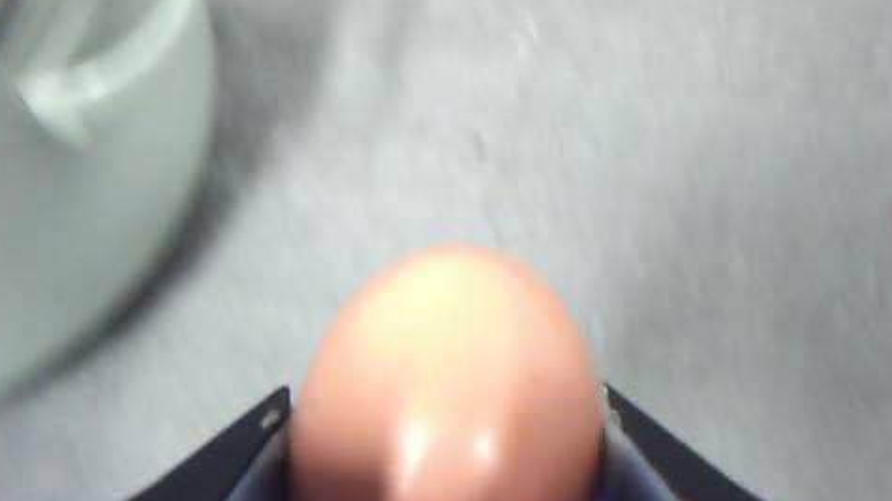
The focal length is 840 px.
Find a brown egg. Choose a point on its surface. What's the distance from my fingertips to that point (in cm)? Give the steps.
Where the fingertips would meet: pixel (442, 408), depth ≈ 13.4 cm
Brown egg: pixel (447, 426), depth ≈ 9.9 cm
Forward = object depth - fingertip depth = 9.9 - 13.4 = -3.5 cm
Right of the fingertips ≈ 0.1 cm
Down from the fingertips ≈ -0.5 cm
Total distance = √(forward² + right² + down²) = √((-3.5)² + 0.1² + (-0.5)²) = 3.5 cm
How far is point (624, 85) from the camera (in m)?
0.343
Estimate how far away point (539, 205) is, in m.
0.330
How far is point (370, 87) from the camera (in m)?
0.357
